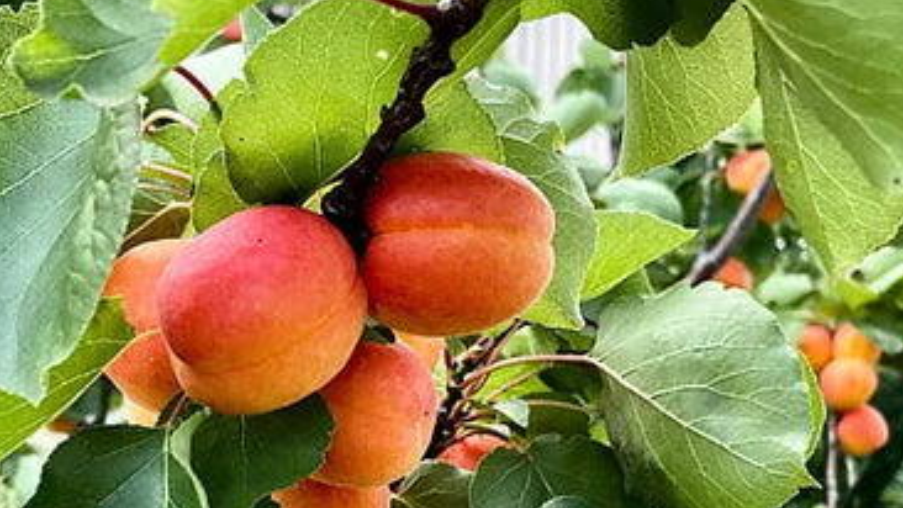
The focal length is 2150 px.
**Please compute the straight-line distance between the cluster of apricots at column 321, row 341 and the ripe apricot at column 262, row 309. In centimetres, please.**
2.3cm

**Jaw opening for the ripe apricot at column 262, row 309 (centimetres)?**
4.5cm

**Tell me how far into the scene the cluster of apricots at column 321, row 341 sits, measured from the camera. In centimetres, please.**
49.7cm

